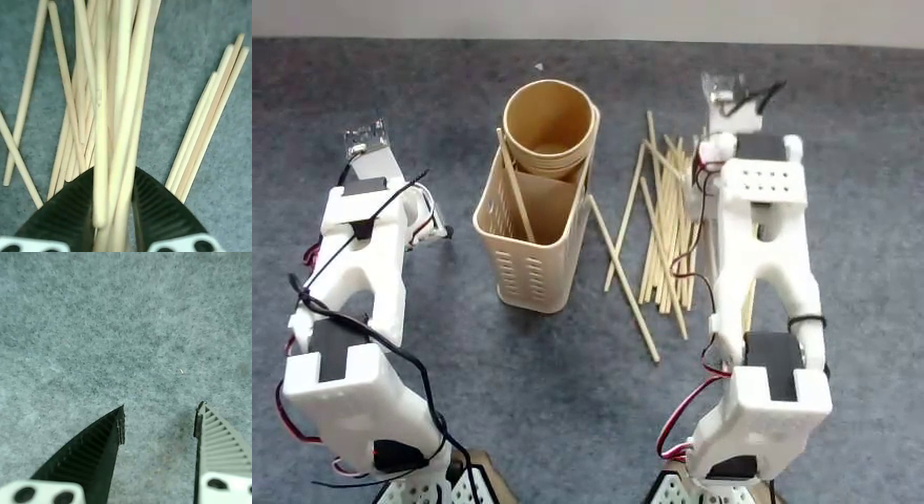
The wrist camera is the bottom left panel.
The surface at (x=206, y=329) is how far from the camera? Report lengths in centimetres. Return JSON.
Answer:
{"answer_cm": 12.5}
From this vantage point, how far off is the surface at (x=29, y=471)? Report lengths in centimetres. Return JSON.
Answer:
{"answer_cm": 14.3}
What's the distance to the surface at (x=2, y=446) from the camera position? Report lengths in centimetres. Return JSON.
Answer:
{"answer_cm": 14.0}
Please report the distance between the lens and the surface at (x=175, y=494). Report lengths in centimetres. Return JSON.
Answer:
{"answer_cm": 14.6}
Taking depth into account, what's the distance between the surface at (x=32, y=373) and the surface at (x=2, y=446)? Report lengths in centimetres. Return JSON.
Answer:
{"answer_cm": 4.8}
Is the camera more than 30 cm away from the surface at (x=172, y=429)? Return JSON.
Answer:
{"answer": false}
